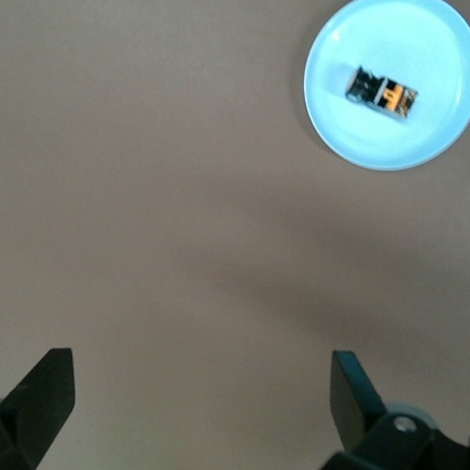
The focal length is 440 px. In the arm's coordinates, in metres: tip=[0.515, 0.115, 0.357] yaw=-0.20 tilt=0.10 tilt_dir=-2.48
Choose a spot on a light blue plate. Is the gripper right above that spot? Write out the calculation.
Light blue plate: pixel (402, 34)
Where the gripper would land: (241, 211)
Gap right in the image: about 0.177 m
Gap up in the image: about 0.194 m
Image right, in the arm's axes = (cos(yaw), sin(yaw)) = (cos(-0.20), sin(-0.20)) = (0.980, -0.199)
Image up, in the arm's axes = (-sin(yaw), cos(yaw)) = (0.199, 0.980)
Move = gap right * image right + gap up * image up = 0.177 * (0.980, -0.199) + 0.194 * (0.199, 0.980) = (0.212, 0.155) m
New position = tip + move = (0.515, 0.115) + (0.212, 0.155) = (0.727, 0.270) m
Distance to move = sqrt(0.212^2 + 0.155^2) = 0.263 m
Lined up (within 0.02 m)? 0.263 >= 0.02, so no
